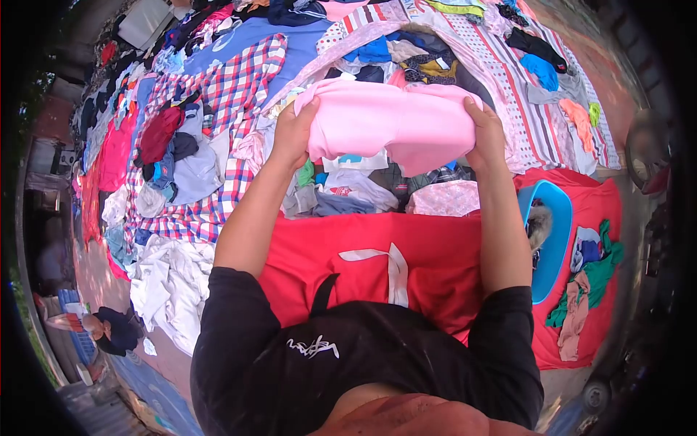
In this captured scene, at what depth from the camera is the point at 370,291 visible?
506 millimetres

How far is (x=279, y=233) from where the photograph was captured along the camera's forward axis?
482 mm

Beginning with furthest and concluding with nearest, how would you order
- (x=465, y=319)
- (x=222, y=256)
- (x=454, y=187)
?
1. (x=454, y=187)
2. (x=465, y=319)
3. (x=222, y=256)

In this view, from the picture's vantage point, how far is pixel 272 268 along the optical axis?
1.429 feet

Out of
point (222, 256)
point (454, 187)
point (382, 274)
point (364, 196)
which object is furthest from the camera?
point (364, 196)

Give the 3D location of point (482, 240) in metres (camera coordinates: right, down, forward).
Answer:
(0.248, 0.059, 0.340)

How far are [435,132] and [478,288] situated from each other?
1.010ft

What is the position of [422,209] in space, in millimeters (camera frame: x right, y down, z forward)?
(234, 8, 640)

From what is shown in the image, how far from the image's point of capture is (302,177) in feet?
2.925

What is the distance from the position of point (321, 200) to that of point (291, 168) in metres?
0.452

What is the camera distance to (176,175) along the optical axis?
1006 millimetres

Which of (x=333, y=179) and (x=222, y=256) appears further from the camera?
(x=333, y=179)

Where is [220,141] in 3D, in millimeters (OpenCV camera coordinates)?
(-654, -347, 1019)

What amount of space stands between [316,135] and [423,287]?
1.269 ft

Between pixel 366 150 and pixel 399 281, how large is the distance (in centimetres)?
33.0

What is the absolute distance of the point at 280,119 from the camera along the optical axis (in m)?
0.353

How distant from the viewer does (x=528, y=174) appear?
2.345 feet

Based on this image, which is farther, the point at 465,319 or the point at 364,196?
the point at 364,196

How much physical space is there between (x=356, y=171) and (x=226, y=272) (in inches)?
21.65

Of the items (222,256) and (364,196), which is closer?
(222,256)

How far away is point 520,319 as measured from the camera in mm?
225

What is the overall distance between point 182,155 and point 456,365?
1358 millimetres

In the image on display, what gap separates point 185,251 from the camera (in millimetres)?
1018
